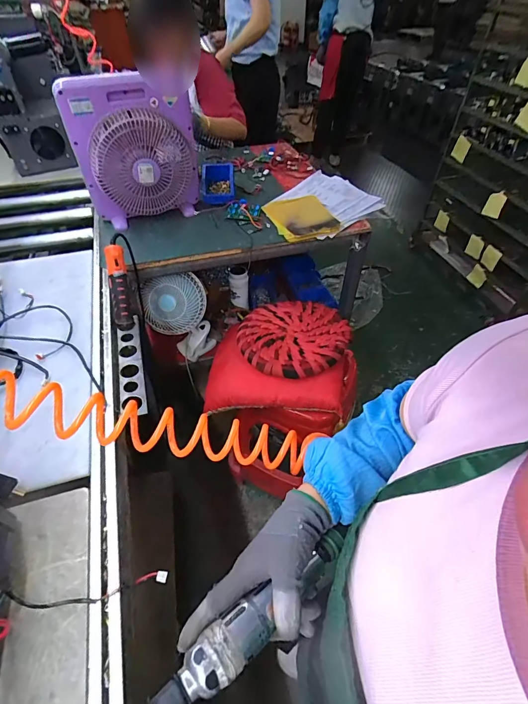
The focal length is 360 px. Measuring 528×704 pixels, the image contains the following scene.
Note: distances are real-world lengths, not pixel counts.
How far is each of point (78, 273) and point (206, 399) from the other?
1.540 ft

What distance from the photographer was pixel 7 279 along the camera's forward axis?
0.911m

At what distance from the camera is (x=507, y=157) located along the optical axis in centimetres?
164.4

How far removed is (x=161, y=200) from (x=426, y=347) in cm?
136.9

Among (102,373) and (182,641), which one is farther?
(102,373)

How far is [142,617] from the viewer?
952 millimetres

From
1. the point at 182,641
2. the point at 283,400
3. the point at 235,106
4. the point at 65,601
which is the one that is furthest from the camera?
the point at 235,106

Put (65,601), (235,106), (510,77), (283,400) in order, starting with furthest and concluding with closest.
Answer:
1. (510,77)
2. (235,106)
3. (283,400)
4. (65,601)

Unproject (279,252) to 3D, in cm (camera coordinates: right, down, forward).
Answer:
(4.4, -28.8, 103.8)

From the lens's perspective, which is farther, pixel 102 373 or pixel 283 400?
pixel 283 400

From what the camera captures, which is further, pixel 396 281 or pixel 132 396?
pixel 396 281

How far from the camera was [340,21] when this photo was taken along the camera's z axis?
210.8 cm

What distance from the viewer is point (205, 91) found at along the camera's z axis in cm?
133.5

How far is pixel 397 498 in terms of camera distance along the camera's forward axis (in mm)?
262

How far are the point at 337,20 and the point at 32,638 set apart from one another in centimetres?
296.3

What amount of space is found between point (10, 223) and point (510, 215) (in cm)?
196.5

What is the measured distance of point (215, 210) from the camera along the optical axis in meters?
1.069

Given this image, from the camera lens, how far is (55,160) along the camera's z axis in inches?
50.81

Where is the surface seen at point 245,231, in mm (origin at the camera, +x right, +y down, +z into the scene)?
(-52, -346, 1037)

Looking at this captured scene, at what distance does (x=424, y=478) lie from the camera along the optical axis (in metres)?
0.243

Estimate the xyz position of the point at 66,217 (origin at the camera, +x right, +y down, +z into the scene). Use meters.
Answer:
(-0.667, -0.454, 1.214)

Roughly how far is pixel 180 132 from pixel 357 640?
1054 mm

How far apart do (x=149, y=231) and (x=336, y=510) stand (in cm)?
89.1
